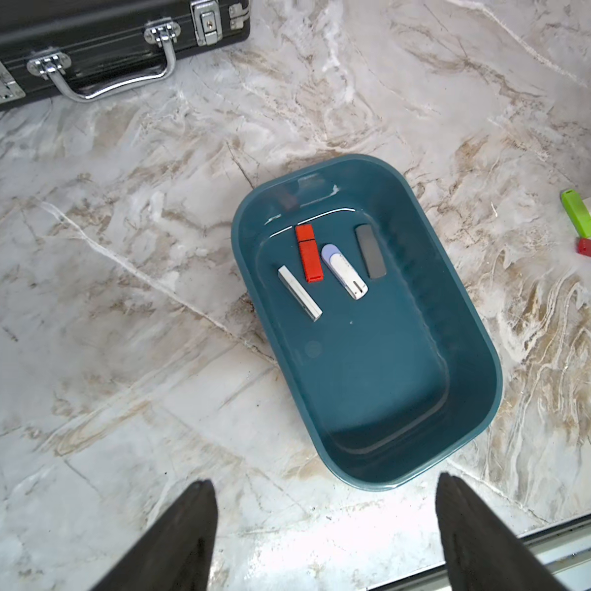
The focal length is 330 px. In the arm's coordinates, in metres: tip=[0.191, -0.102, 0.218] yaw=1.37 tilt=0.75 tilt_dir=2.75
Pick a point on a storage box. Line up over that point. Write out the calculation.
Storage box: at (367, 369)
Going straight down, the gripper lands at: (286, 428)
Offset right in the picture ~ 0.074 m
Offset up in the picture ~ 0.049 m
Picture right, in the arm's axes = (cos(yaw), sin(yaw)) = (cos(1.37), sin(1.37)) = (0.199, 0.980)
Picture up, in the arm's axes = (-sin(yaw), cos(yaw)) = (-0.980, 0.199)
Move = offset right * picture right + offset up * picture up = 0.074 * (0.199, 0.980) + 0.049 * (-0.980, 0.199) = (-0.033, 0.082) m
Goal = tip + move = (0.191, -0.102) + (-0.033, 0.082) = (0.158, -0.020) m
Length of the move = sqrt((-0.033)**2 + 0.082**2) = 0.088 m
Lined up before moving (within 0.02 m)? 0.088 >= 0.02, so no
